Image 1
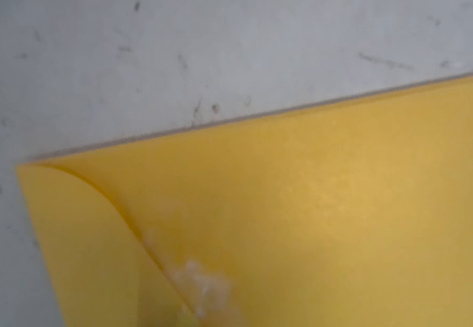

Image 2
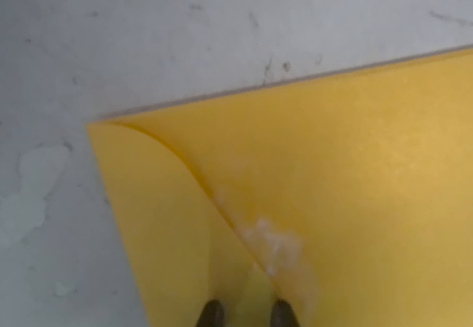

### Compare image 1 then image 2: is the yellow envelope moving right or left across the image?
Right.

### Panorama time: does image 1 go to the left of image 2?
No.

